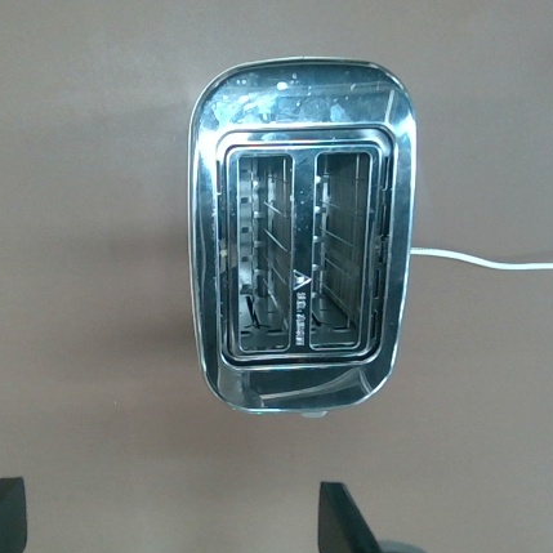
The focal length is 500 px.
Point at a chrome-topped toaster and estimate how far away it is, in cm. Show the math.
Pixel: (304, 231)
Edges: (302, 59), (302, 411)
Apparent span = 411 - 59 = 352 px
Real span ~ 24.7 cm
Distance = focal length * real span / apparent span = 500 * 24.7 / 352 = 35.1 cm
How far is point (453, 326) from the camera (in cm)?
56.4
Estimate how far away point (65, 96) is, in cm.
48.0
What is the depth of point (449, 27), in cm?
47.1
